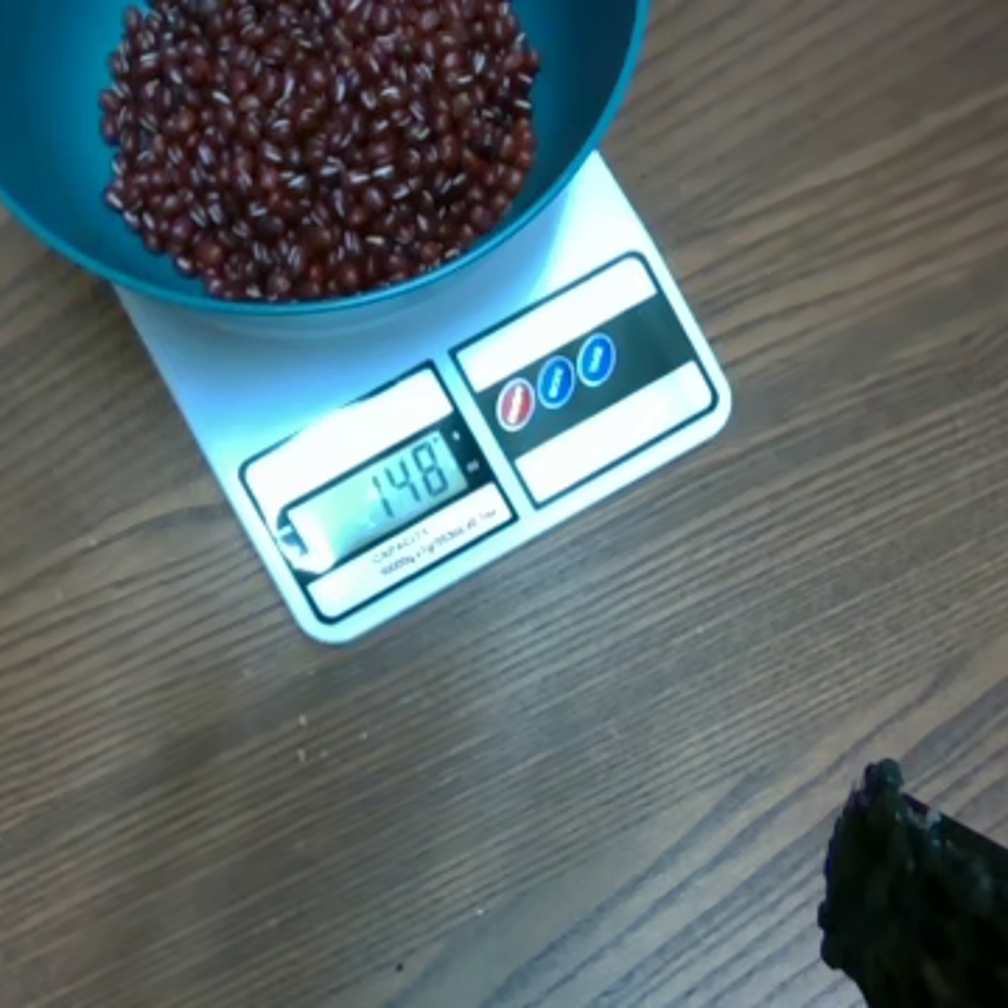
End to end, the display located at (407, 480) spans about 0.052 m.
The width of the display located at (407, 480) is 0.020 m.
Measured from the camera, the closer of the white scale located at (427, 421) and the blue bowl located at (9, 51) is the blue bowl.
